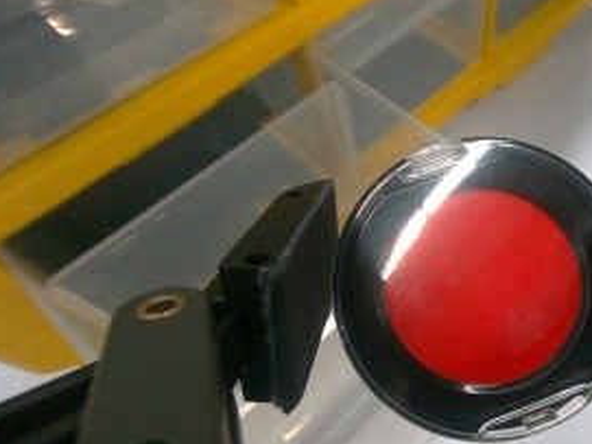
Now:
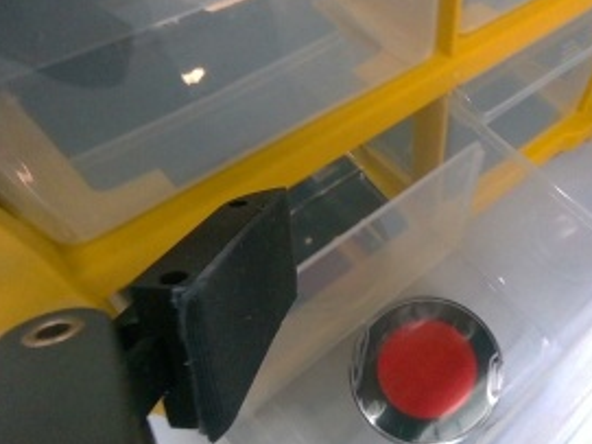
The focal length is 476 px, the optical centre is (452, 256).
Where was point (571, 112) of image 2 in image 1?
[475, 60]
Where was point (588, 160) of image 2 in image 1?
[504, 106]
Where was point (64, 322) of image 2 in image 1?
on the gripper
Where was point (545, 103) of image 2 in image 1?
[439, 52]
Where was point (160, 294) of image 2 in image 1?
on the gripper
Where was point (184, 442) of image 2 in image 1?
hidden
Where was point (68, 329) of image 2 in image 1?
on the gripper
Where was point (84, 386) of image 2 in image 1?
on the gripper
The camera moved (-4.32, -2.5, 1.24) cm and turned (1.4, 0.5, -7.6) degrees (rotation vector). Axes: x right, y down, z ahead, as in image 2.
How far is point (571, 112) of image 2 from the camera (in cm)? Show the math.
Same point in image 1: (475, 60)
Lens distortion: small
Corrected for the turn = (475, 60) rotated by (-1.4, -0.5, 7.6) degrees = (495, 78)
Disparity in x = 495 - 571 = -76 px
Pixels from centre = 495 - 452 = 43 px
Depth = (focal length × move right - pixels from centre × move ahead) / disparity = (476 × (-4.32) - 43 × 1.24) / (-76) = (-2056.32 - 53.32) / (-76) = -2109.64 / (-76) = 27.8 cm
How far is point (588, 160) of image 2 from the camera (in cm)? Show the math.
Same point in image 1: (504, 106)
Lens distortion: small
Corrected for the turn = (504, 106) rotated by (-1.4, -0.5, 7.6) degrees = (518, 127)
Disparity in x = 518 - 588 = -70 px
Pixels from centre = 518 - 452 = 66 px
Depth = (focal length × move right - pixels from centre × move ahead) / disparity = (476 × (-4.32) - 66 × 1.24) / (-70) = (-2056.32 - 81.84) / (-70) = -2138.16 / (-70) = 30.5 cm
